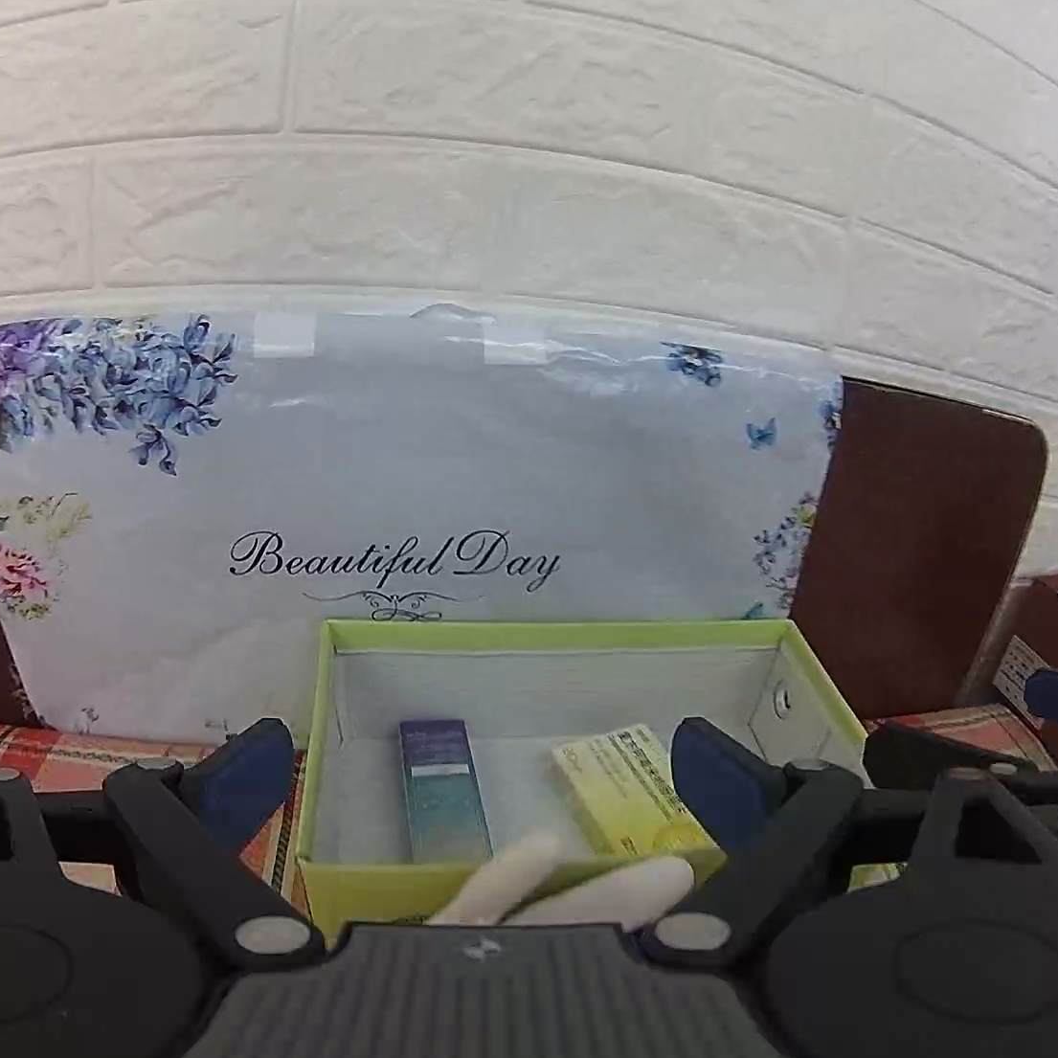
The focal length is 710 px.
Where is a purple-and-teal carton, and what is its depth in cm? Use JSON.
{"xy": [445, 788], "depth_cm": 36.6}
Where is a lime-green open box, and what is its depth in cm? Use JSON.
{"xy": [549, 637], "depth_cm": 39.1}
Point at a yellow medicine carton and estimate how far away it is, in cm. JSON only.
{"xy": [630, 788], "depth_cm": 37.5}
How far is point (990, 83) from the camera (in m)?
0.279
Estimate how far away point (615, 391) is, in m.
0.336
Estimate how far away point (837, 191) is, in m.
0.315
